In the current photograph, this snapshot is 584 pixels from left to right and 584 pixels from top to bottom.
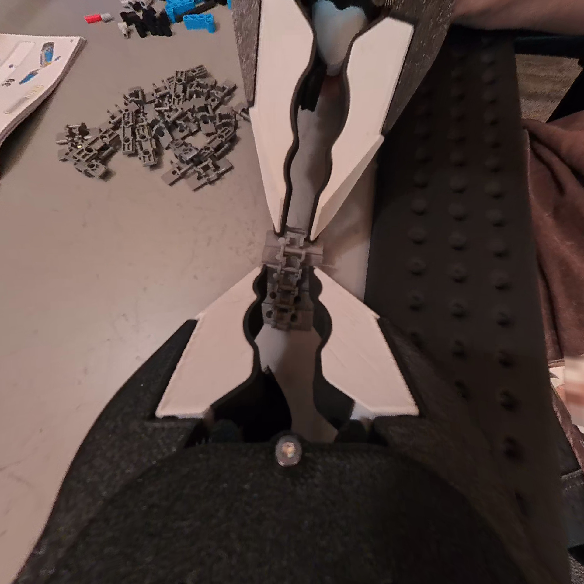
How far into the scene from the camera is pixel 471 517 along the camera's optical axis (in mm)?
43

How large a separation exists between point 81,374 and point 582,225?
390mm

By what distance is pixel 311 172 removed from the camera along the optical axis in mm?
198

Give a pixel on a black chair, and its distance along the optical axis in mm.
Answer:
(457,252), 151 mm

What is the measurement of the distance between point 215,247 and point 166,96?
0.539 feet

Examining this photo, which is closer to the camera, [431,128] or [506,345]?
[506,345]

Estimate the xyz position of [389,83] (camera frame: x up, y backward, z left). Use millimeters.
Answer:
(95, -112, -45)

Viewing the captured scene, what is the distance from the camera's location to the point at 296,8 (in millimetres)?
105

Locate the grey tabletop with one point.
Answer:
(95, 283)

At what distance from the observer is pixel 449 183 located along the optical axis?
16.6 cm

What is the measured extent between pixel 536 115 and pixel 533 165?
1384mm

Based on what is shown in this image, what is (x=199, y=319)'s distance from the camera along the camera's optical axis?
93mm

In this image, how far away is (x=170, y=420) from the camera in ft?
0.200

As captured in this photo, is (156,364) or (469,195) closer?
(156,364)

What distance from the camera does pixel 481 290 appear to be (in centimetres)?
14.3

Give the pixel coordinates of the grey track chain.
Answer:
[293, 252]

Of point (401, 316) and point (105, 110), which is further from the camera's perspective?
point (105, 110)

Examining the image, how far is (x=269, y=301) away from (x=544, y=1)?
0.306 meters

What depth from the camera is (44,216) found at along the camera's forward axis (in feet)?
0.637

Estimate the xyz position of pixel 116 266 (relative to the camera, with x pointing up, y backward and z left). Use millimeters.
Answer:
(19, -179, 129)
